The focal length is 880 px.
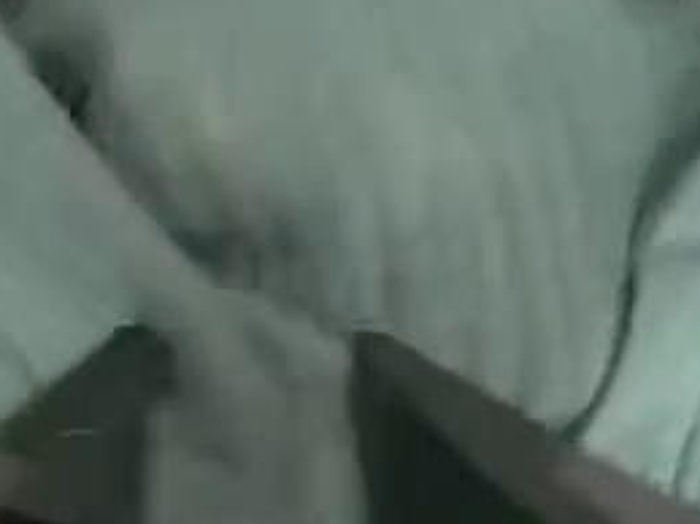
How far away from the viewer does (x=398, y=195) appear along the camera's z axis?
11.4cm

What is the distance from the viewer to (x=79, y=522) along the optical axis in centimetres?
6.2

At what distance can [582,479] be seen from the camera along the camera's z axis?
7.4 cm

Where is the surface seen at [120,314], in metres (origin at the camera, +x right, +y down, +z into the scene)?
(-0.026, 0.006, 0.095)

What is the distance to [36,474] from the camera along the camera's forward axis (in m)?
0.065

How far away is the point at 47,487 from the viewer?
6.3 centimetres

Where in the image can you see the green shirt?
(241, 268)

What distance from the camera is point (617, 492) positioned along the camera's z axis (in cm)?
7.2

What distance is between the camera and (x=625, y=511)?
0.069 metres

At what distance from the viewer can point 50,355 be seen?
0.097 metres

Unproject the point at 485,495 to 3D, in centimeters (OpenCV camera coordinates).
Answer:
(1.0, 1.8, 7.4)
